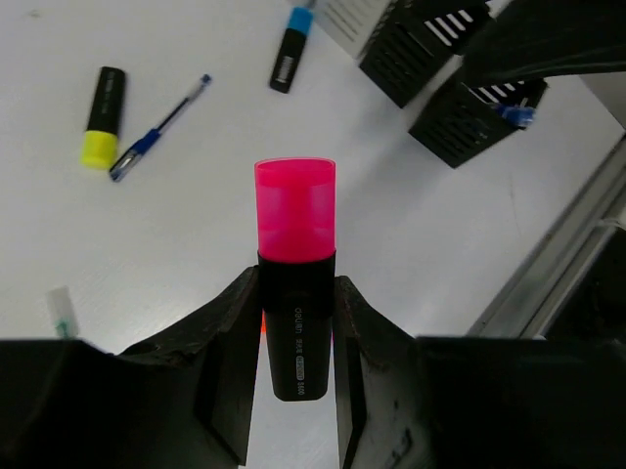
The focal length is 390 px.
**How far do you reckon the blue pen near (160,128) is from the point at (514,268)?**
~43.1 centimeters

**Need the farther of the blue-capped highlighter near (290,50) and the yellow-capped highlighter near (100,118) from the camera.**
the blue-capped highlighter

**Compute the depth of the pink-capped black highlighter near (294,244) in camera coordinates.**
~12.8 centimeters

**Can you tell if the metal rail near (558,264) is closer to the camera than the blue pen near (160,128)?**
no

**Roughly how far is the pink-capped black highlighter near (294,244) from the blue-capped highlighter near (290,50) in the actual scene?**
~36.8 centimeters

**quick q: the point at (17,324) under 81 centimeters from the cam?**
yes

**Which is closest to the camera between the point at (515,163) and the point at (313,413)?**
the point at (313,413)

